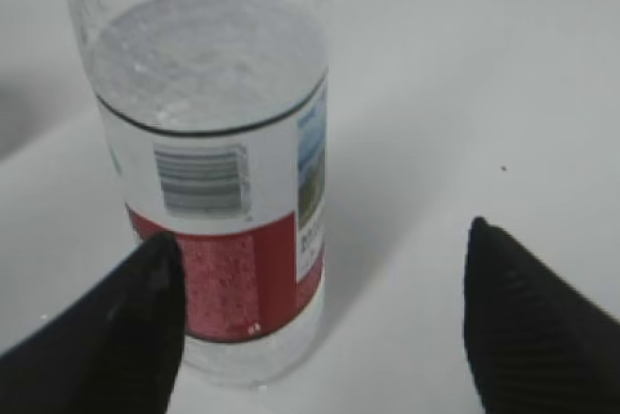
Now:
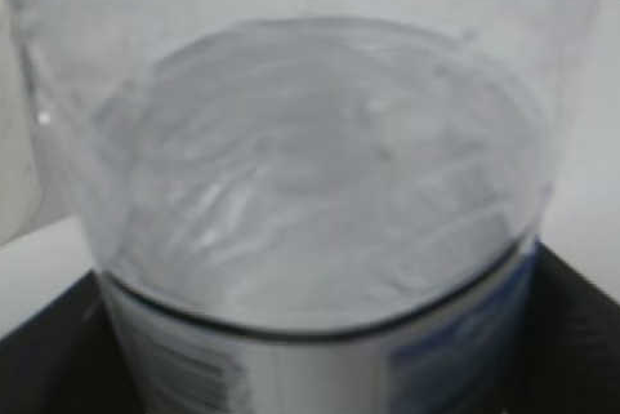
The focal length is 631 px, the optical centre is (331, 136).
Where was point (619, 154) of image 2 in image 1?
[415, 56]
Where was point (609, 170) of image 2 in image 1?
[409, 69]
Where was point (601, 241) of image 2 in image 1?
[406, 116]
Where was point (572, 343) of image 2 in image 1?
on the gripper
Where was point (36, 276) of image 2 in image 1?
out of view
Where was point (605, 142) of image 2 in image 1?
[405, 49]
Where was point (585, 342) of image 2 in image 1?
on the gripper
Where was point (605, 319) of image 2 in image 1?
on the gripper
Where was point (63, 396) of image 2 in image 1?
on the gripper
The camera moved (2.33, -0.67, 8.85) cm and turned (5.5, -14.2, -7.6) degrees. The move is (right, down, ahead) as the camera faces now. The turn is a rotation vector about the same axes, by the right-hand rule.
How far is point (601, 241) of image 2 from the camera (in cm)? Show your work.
Same point in image 1: (406, 116)
Lens distortion: small
Corrected for the turn = (406, 116) rotated by (-5.5, 14.2, 7.6) degrees = (571, 199)
Shift in y = 199 − 241 = -42 px
Pixels from centre = 199 − 136 = 63 px
Depth = (focal length × move down − pixels from centre × move ahead) / shift = (631 × (-0.67) − 63 × 8.85) / (-42) = (-422.77 − 557.55) / (-42) = -980.32 / (-42) = 23.3 cm
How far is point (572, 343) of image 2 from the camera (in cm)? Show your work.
Same point in image 1: it moves with the camera, so can't triangulate
Estimated depth ≈ 8.3 cm
